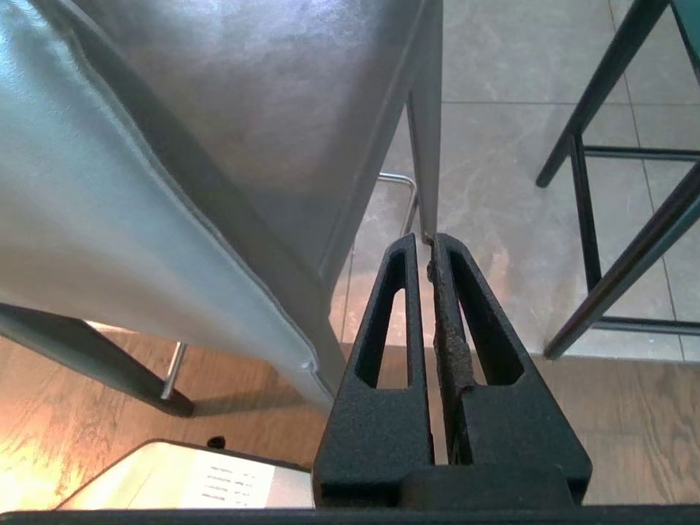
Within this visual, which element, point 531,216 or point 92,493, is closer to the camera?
point 92,493

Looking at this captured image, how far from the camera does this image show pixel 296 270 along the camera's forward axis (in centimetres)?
27.1

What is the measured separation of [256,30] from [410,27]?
133 mm

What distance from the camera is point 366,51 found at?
387 millimetres

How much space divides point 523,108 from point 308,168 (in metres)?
0.897

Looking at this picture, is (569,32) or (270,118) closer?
(270,118)

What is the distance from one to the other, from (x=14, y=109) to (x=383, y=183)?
93.4 centimetres

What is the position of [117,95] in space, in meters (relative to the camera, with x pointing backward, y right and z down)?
(-0.127, -0.060, -0.043)

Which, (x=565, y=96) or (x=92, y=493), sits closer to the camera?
(x=92, y=493)

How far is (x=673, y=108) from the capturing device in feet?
3.291

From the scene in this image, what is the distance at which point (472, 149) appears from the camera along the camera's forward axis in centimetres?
103.2

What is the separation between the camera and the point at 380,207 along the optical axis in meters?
1.004

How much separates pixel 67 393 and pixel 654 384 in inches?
41.24

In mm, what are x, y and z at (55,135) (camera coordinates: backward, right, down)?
(-128, -75, -33)

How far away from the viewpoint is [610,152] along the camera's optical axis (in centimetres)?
82.7

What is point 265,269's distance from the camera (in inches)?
8.96

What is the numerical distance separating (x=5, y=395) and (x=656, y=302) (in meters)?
1.219

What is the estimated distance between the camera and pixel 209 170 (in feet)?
0.581

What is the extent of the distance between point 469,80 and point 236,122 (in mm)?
917

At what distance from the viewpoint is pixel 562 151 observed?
0.843m

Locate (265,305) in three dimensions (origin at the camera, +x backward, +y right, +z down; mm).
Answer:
(-239, -41, 21)

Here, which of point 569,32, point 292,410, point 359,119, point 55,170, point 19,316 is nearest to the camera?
point 55,170

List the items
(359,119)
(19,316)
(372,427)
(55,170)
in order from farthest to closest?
(19,316), (359,119), (55,170), (372,427)
